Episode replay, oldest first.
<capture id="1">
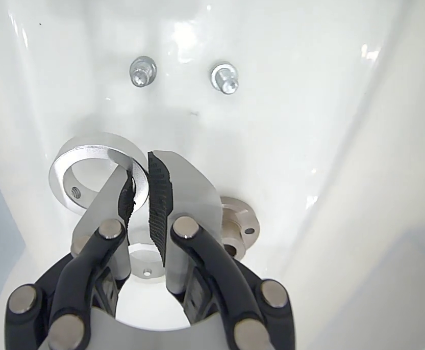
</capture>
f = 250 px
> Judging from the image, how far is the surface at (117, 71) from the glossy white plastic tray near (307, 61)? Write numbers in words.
ninety-two millimetres
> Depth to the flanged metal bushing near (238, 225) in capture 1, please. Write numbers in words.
one hundred sixty-eight millimetres
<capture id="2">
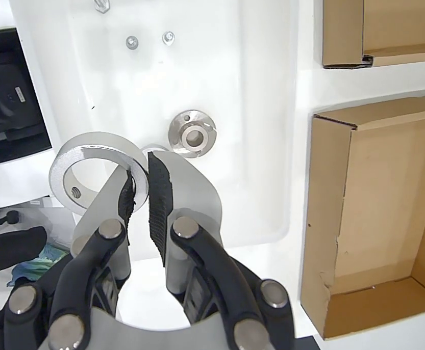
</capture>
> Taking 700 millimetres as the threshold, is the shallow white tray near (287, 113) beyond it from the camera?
no
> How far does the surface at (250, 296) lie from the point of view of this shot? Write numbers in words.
seventy-one millimetres
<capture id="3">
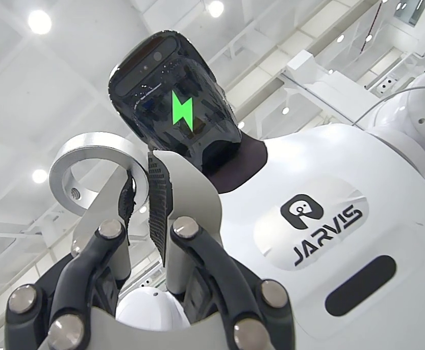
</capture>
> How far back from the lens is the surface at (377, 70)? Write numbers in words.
five thousand seven hundred ninety millimetres
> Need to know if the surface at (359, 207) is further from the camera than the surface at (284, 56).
no
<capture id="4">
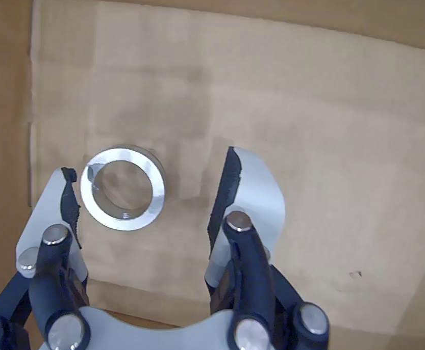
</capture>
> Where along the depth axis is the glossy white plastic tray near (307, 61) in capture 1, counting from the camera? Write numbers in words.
one hundred twenty-two millimetres
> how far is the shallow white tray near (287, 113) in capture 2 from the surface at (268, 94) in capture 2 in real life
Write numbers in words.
thirty-four millimetres
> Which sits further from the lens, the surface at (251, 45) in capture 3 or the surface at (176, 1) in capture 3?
the surface at (251, 45) in capture 3
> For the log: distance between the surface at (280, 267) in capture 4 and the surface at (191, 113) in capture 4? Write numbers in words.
one hundred fifteen millimetres
